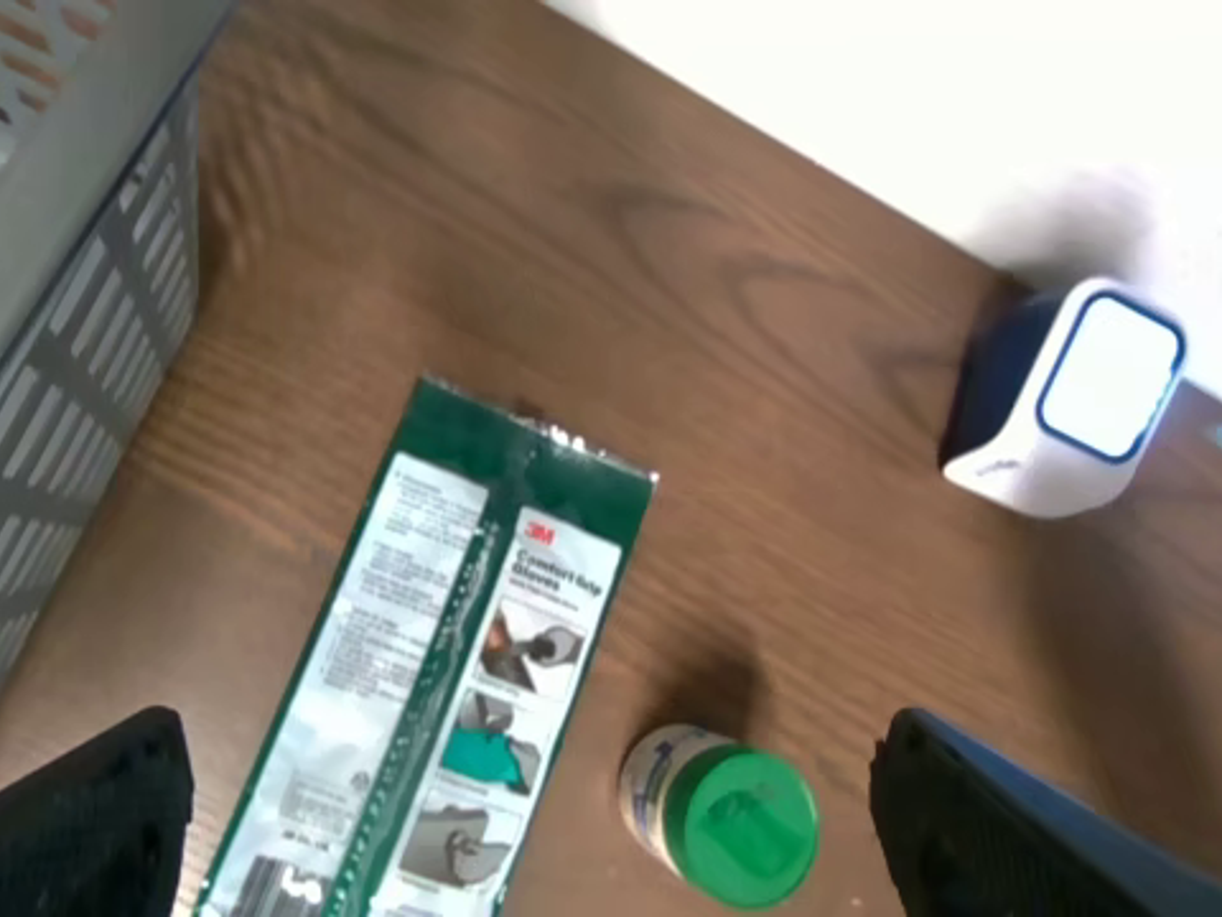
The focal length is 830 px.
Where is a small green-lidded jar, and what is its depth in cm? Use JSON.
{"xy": [719, 811], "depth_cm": 35.8}
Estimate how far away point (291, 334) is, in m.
0.426
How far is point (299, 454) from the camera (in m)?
0.416
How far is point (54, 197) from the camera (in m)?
0.143
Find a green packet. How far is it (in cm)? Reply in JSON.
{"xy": [413, 739], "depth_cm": 39.5}
